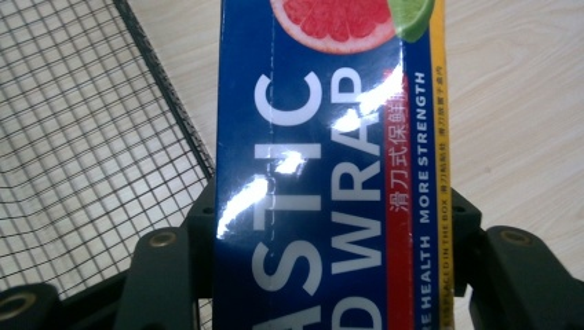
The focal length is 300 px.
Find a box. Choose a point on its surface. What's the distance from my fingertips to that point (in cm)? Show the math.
Where the fingertips would meet: pixel (317, 184), depth ≈ 11.4 cm
Box: pixel (334, 245), depth ≈ 6.8 cm
Forward = object depth − fingertip depth = 6.8 − 11.4 = -4.6 cm
Right of the fingertips ≈ 0.0 cm
Down from the fingertips ≈ 1.1 cm
Distance = √(forward² + right² + down²) = √((-4.6)² + 0.0² + 1.1²) = 4.7 cm
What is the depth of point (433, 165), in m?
0.069
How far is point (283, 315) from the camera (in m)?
0.066
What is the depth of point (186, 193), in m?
0.248
